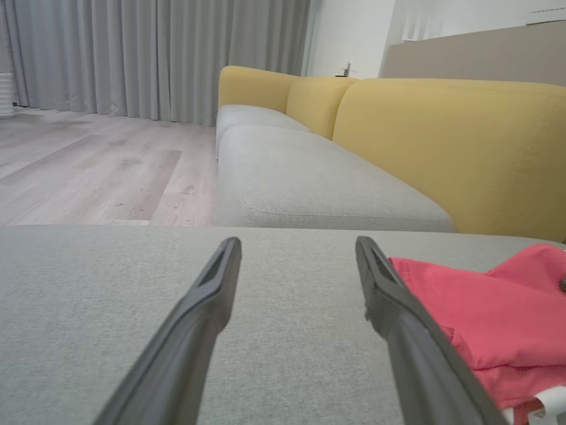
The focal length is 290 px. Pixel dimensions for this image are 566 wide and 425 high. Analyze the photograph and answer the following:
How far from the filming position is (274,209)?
589mm

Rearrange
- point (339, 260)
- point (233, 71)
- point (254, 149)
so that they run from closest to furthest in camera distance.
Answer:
point (339, 260) → point (254, 149) → point (233, 71)

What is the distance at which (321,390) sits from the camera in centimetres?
18.7

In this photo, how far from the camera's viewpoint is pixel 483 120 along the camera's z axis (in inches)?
27.67

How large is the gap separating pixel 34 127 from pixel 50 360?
9.562 feet

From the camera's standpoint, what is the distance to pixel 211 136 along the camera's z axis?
2942 mm

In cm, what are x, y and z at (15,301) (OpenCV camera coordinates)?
(-22.1, 7.3, 23.5)

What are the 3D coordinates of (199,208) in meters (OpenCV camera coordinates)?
(-0.383, -0.020, 1.345)

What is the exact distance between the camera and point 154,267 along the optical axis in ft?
0.966

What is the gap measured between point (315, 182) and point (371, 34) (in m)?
1.702

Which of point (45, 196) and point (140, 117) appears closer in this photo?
point (45, 196)

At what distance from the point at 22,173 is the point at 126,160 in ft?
1.768

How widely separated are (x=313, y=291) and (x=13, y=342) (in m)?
0.236

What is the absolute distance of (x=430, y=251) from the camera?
40.3 centimetres

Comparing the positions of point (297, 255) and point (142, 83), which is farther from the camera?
point (142, 83)

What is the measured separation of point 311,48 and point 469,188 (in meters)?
2.975

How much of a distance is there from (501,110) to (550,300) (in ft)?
2.030

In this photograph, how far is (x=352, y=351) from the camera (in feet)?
0.714

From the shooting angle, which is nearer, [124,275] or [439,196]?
[124,275]

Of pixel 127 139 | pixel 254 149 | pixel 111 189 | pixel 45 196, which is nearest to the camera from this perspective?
pixel 254 149

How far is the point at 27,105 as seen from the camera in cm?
309.4

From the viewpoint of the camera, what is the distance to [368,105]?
1.285 metres

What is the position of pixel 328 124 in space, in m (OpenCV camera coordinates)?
(0.267, -0.521, 1.708)
